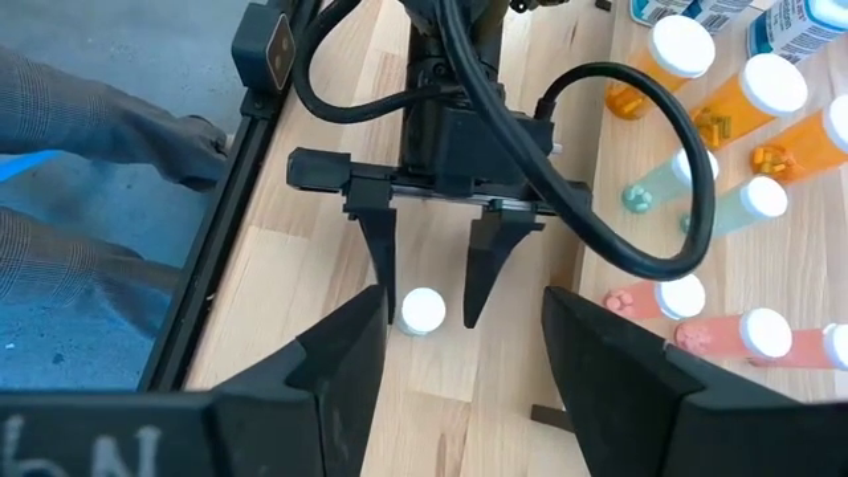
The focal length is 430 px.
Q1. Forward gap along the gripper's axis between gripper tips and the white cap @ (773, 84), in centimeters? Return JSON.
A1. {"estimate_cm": 20.9}

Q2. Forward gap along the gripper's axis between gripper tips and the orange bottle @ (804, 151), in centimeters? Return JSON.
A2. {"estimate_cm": 21.5}

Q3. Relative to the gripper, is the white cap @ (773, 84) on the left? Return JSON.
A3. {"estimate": false}

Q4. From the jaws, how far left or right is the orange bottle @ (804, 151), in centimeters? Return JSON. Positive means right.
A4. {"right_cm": 26.6}

